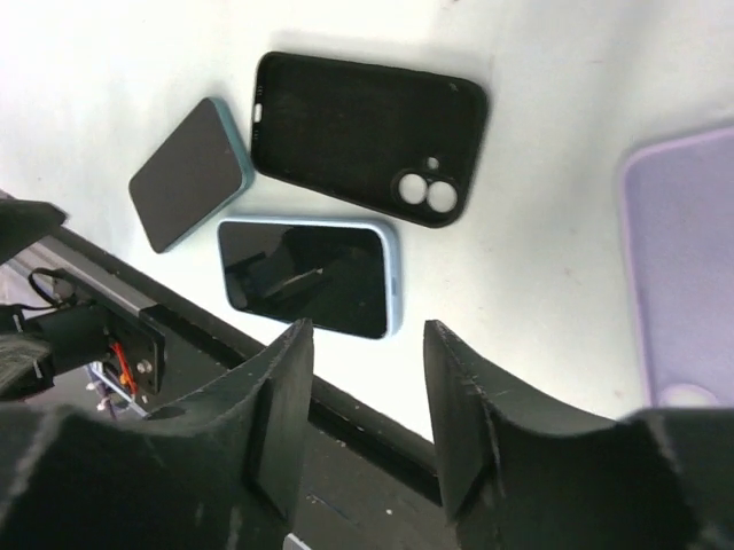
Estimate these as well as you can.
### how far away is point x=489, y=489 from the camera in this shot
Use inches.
2.9 inches

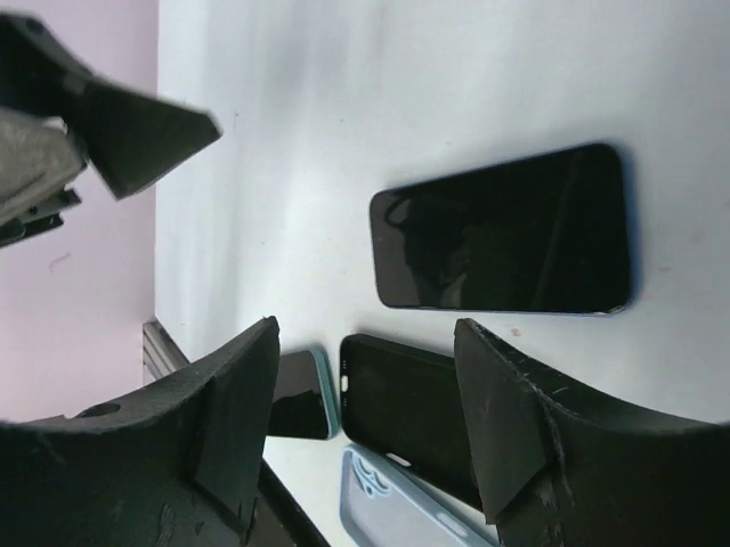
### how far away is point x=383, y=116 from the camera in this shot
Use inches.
10.8 inches

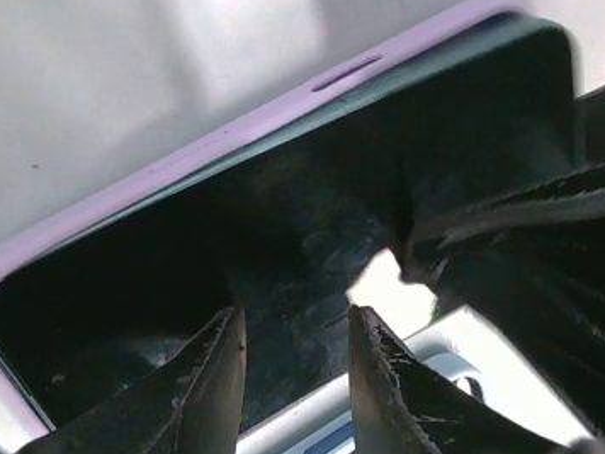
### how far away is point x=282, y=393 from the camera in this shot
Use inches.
6.9 inches

